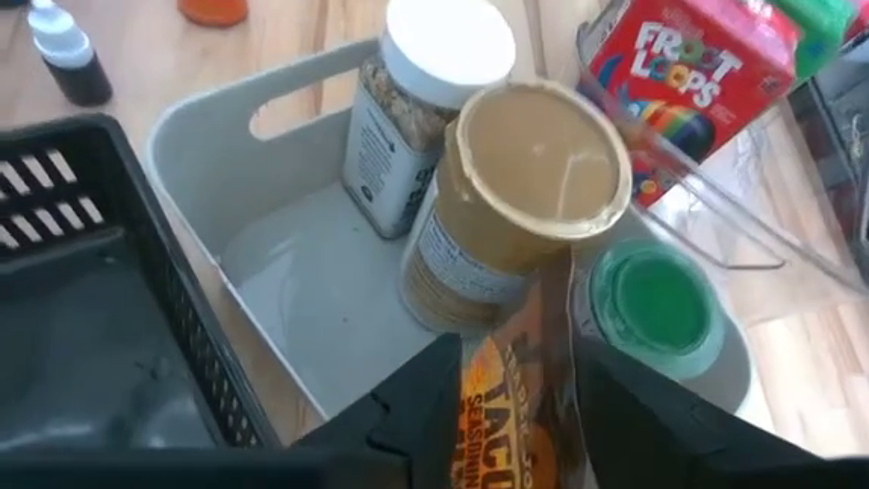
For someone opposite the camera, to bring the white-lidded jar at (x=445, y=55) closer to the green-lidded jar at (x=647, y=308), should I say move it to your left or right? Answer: Left.
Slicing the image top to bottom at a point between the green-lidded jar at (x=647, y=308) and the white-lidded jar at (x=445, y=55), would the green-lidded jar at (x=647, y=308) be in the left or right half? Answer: Right.
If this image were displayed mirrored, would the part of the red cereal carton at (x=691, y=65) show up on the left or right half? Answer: Left.
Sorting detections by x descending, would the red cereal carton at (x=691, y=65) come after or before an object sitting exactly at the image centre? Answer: Before.
